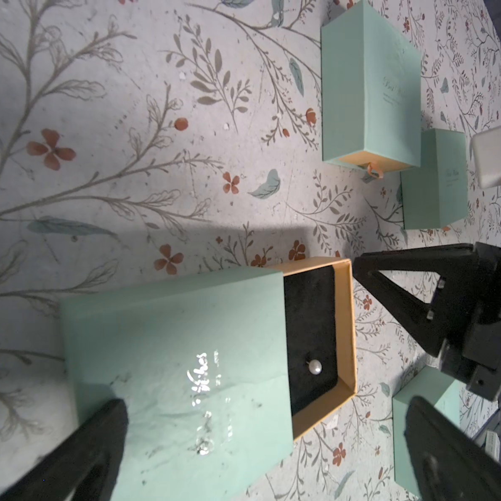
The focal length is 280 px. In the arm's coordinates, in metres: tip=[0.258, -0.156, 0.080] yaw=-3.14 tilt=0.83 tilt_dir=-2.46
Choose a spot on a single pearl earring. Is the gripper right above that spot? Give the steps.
Single pearl earring: at (316, 367)
Where the gripper would land: (224, 388)
Gap right in the picture ~ 0.074 m
Gap up in the picture ~ -0.013 m (as if seen from straight overhead; perspective puts the point's pixel above the landing spot)
Picture right, in the arm's axes = (cos(yaw), sin(yaw)) = (cos(-3.14), sin(-3.14)) = (-1.000, -0.002)
Picture up, in the arm's axes = (-sin(yaw), cos(yaw)) = (0.002, -1.000)
Move = gap right * picture right + gap up * picture up = 0.074 * (-1.000, -0.002) + (-0.013) * (0.002, -1.000) = (-0.074, 0.013) m
Target = tip + move = (0.258, -0.156) + (-0.074, 0.013) = (0.184, -0.143) m
Length of the move = sqrt((-0.074)**2 + 0.013**2) = 0.075 m
Lined up (within 0.02 m)? 0.075 >= 0.02, so no
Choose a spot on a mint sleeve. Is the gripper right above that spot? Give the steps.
Mint sleeve: at (175, 350)
Where the gripper would land: (224, 388)
Gap right in the picture ~ -0.021 m
Gap up in the picture ~ 0.018 m
Picture right, in the arm's axes = (cos(yaw), sin(yaw)) = (cos(-3.14), sin(-3.14)) = (-1.000, -0.002)
Picture up, in the arm's axes = (-sin(yaw), cos(yaw)) = (0.002, -1.000)
Move = gap right * picture right + gap up * picture up = -0.021 * (-1.000, -0.002) + 0.018 * (0.002, -1.000) = (0.021, -0.018) m
Target = tip + move = (0.258, -0.156) + (0.021, -0.018) = (0.279, -0.174) m
Length of the move = sqrt(0.021**2 + (-0.018)**2) = 0.028 m
Lined up (within 0.02 m)? 0.028 >= 0.02, so no
